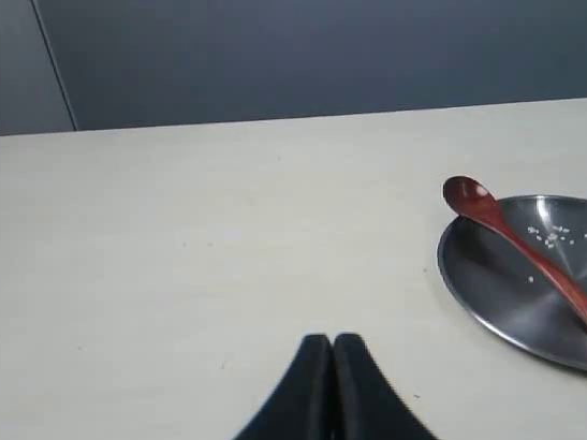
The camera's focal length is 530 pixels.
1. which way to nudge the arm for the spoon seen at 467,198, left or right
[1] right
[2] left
1
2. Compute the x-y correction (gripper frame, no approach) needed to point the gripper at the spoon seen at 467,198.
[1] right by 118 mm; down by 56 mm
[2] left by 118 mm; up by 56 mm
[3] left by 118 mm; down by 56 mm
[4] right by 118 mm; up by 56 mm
1
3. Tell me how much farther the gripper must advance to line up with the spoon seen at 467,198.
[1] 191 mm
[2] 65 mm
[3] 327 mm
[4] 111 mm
3
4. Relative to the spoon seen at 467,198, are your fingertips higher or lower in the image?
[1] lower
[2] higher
1
